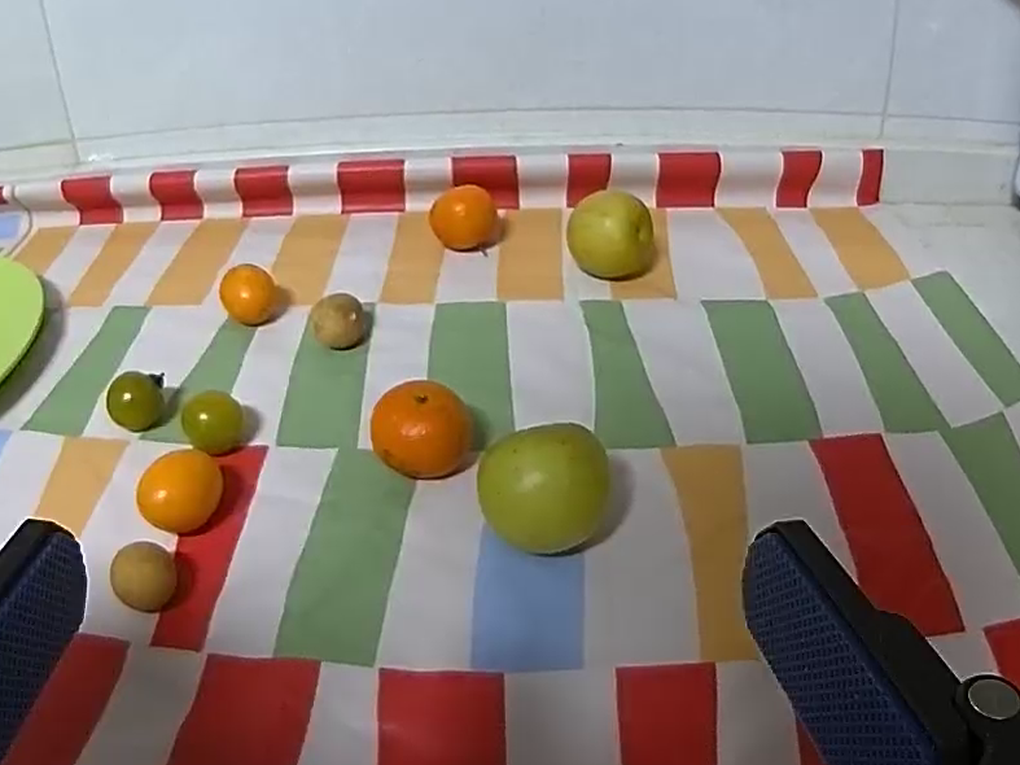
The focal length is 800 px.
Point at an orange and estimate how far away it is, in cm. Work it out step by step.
Pixel: (423, 427)
Opposite edges: (370, 429), (476, 429)
Size in the image = 476 - 370 = 106 px
Real size ~ 4.3 cm
Depth = focal length * real size / size in the image = 800 * 4.3 / 106 = 32.5 cm
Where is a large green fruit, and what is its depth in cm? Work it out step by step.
Pixel: (544, 488)
Opposite edges: (480, 504), (613, 477)
Size in the image = sqrt((613 - 480)**2 + (504 - 477)**2) = 136 px
Real size ~ 4.9 cm
Depth = focal length * real size / size in the image = 800 * 4.9 / 136 = 28.8 cm
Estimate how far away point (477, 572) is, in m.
0.284
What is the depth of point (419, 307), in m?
0.439
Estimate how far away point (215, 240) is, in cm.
52.6
